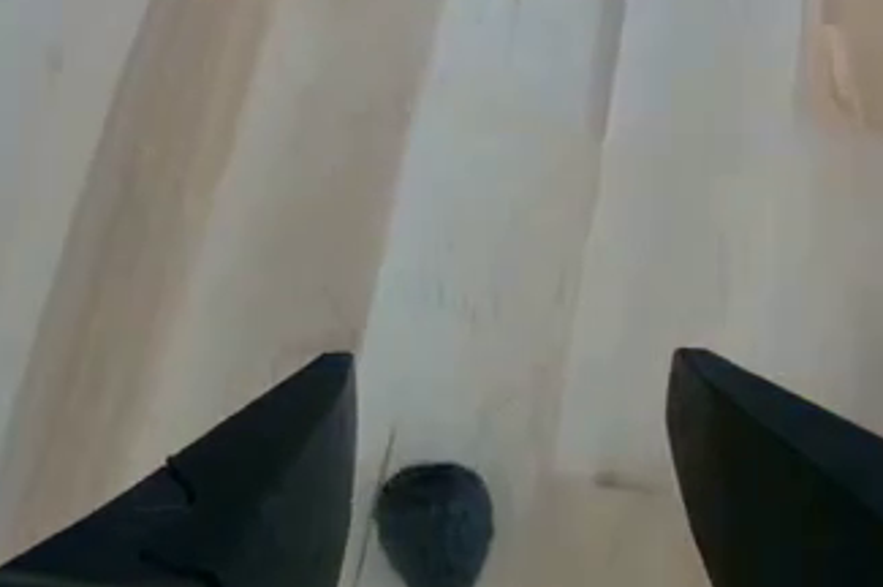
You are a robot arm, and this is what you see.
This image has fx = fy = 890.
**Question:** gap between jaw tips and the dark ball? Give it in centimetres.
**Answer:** 6.6 centimetres

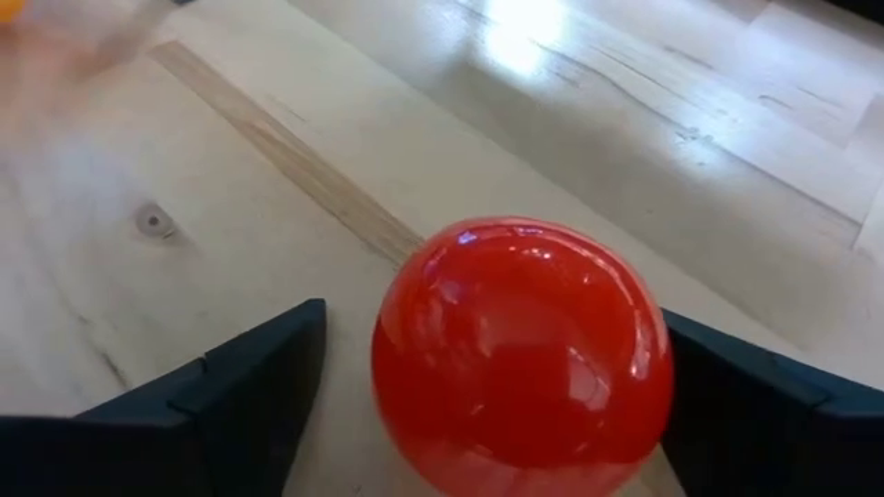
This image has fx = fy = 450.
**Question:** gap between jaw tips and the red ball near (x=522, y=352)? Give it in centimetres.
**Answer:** 3.8 centimetres

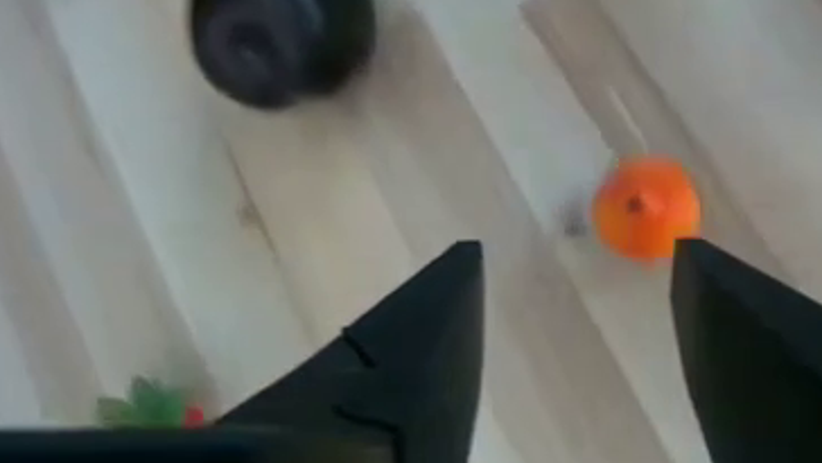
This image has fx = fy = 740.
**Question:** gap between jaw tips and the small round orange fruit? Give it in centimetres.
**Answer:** 10.9 centimetres

